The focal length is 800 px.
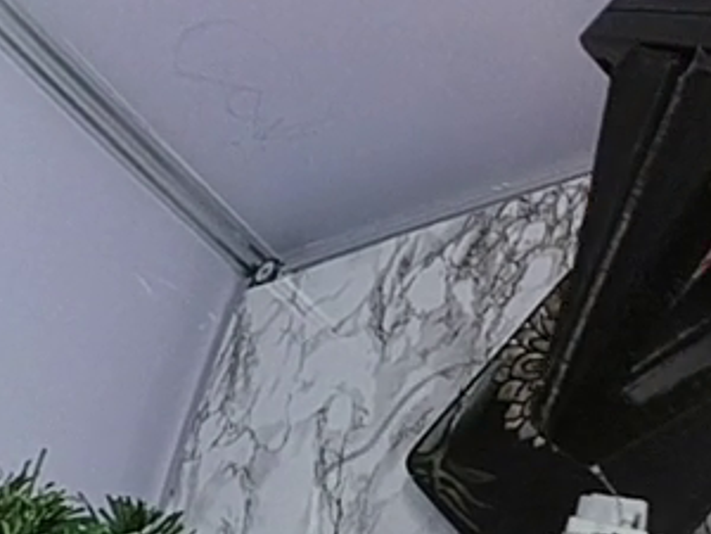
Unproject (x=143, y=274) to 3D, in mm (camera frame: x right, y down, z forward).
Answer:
(-219, 3, 811)

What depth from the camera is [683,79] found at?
0.131m

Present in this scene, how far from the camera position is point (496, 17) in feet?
2.065

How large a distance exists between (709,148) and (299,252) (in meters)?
0.769

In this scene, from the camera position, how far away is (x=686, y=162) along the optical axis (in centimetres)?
12.8

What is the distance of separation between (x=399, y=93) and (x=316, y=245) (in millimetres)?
213

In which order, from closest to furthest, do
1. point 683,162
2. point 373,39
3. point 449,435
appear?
1. point 683,162
2. point 449,435
3. point 373,39

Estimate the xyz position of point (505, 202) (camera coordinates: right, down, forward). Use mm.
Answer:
(125, -55, 665)

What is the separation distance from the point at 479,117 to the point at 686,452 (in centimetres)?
39.8

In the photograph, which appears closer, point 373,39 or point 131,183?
point 373,39

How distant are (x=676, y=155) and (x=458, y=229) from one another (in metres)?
0.553

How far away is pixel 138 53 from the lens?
2.485 feet

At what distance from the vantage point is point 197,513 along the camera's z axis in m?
0.665

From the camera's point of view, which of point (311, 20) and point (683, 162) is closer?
point (683, 162)

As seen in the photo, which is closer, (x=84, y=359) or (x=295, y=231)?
(x=84, y=359)

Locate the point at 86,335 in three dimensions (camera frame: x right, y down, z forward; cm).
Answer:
(-25.8, 5.9, 73.8)

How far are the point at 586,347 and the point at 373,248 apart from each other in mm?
606

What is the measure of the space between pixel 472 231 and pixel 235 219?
13.17 inches

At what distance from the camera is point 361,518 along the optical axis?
538mm

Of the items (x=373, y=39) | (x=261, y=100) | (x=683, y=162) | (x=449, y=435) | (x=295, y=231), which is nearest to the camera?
(x=683, y=162)

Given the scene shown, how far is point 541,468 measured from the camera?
18.08 inches

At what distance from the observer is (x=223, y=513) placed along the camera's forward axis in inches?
25.21

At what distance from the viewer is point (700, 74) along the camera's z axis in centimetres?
12.8
